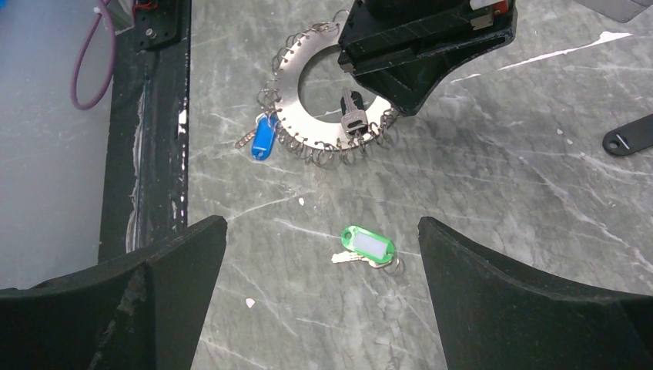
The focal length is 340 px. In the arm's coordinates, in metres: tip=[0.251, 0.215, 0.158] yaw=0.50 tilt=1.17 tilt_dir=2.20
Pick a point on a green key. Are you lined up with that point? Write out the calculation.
Green key: pixel (369, 247)
Going straight down, the gripper lands at: (378, 251)
Offset right in the image ≈ -0.008 m
Offset up in the image ≈ 0.003 m
Image right, in the arm's axes = (cos(yaw), sin(yaw)) = (cos(0.50), sin(0.50)) = (0.878, 0.479)
Image up, in the arm's axes = (-sin(yaw), cos(yaw)) = (-0.479, 0.878)
Move = offset right × image right + offset up × image up = -0.008 × (0.878, 0.479) + 0.003 × (-0.479, 0.878) = (-0.008, -0.001) m
New position = tip + move = (0.251, 0.215) + (-0.008, -0.001) = (0.243, 0.214) m
Distance to move = √((-0.008)² + (-0.001)²) = 0.008 m
Lined up (within 0.02 m)? 0.008 < 0.02, so yes
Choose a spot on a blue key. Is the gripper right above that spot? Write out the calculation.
Blue key: pixel (262, 140)
Going straight down, the gripper lands at: (378, 251)
Offset right in the image ≈ -0.116 m
Offset up in the image ≈ 0.116 m
Image right, in the arm's axes = (cos(yaw), sin(yaw)) = (cos(0.50), sin(0.50)) = (0.878, 0.479)
Image up, in the arm's axes = (-sin(yaw), cos(yaw)) = (-0.479, 0.878)
Move = offset right × image right + offset up × image up = -0.116 × (0.878, 0.479) + 0.116 × (-0.479, 0.878) = (-0.157, 0.046) m
New position = tip + move = (0.251, 0.215) + (-0.157, 0.046) = (0.094, 0.261) m
Distance to move = √((-0.157)² + 0.046²) = 0.164 m
Lined up (within 0.02 m)? 0.164 ≥ 0.02, so no
